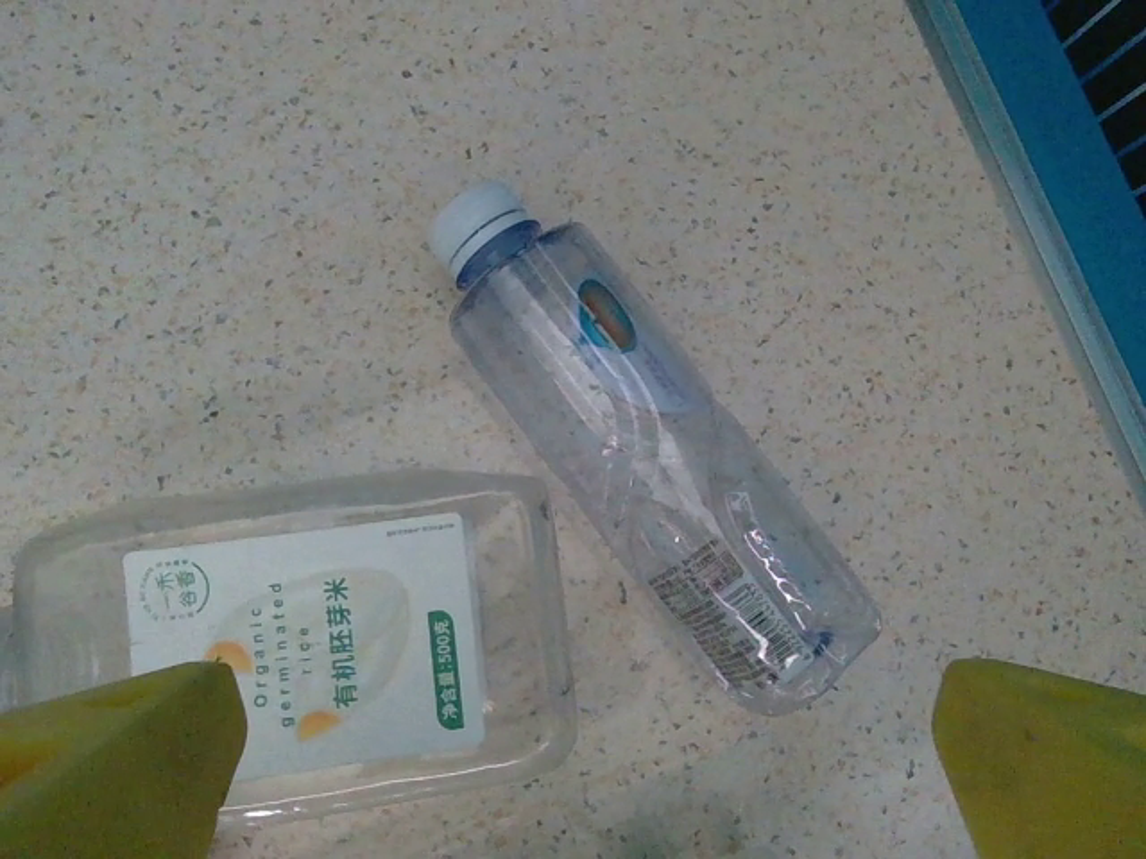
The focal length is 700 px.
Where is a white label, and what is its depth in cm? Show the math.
Pixel: (344, 627)
Edge pixels: (132, 672), (477, 630)
Size in pixels = √((477 - 132)² + (672 - 630)²) = 348 px
Actual size ≈ 8.7 cm
Distance from the camera = focal length · actual size / size in pixels = 700 · 8.7 / 348 = 17.5 cm
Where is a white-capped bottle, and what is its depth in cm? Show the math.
Pixel: (615, 407)
Edge pixels: (455, 198), (829, 686)
Size in pixels = √((829 - 455)² + (686 - 198)²) = 615 px
Actual size ≈ 17.9 cm
Distance from the camera = focal length · actual size / size in pixels = 700 · 17.9 / 615 = 20.4 cm
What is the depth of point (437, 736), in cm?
17.8
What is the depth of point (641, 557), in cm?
20.3
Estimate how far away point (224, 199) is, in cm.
24.8
